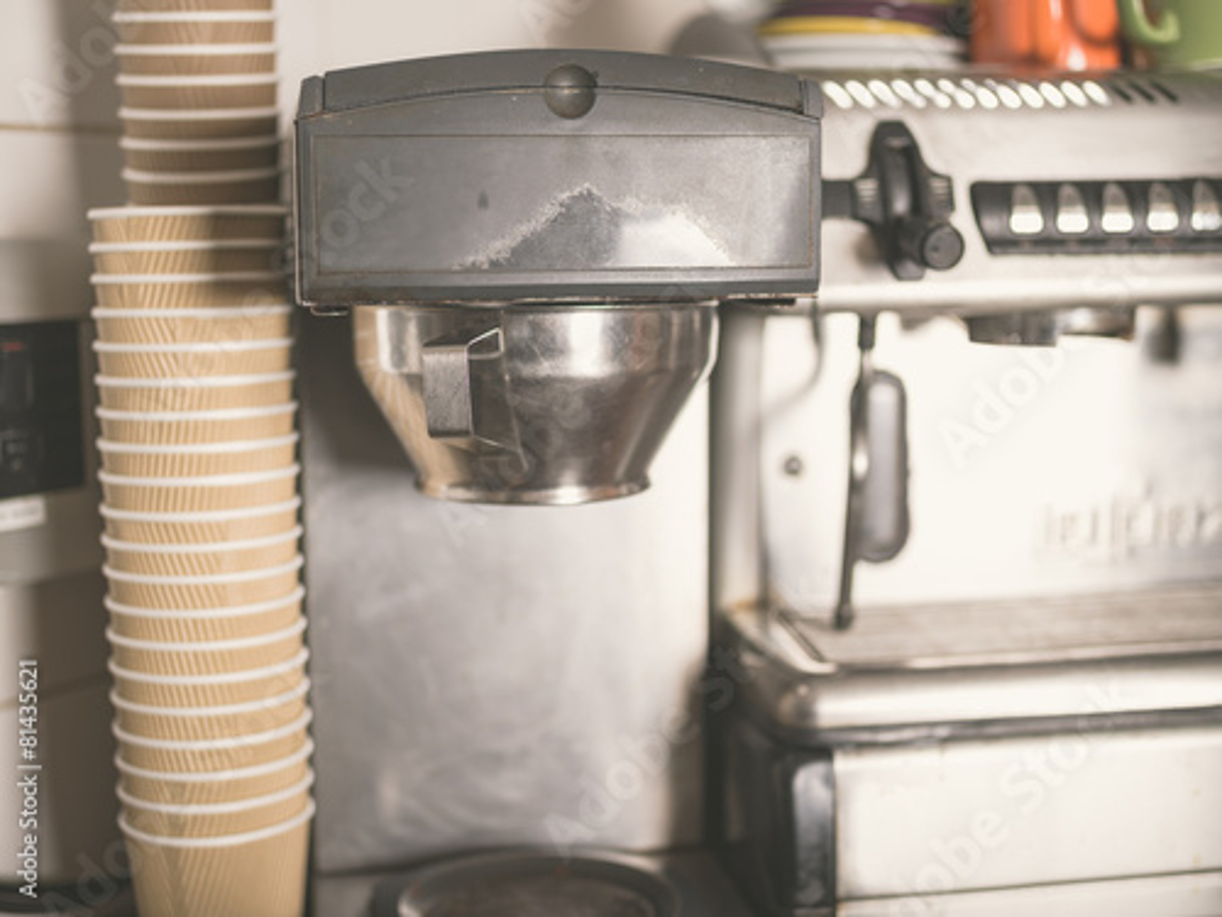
In camera coordinates, the paper cup rim at pixel (213,710) has a depth of 99.0 cm.
Measured point to point, the paper cup rim at pixel (213,710) and the black lever at pixel (900,206) are 37.6 cm apart.
The distance from the spot at (468,678) to the brown paper cup at pixel (196,392) is 19.9 cm.
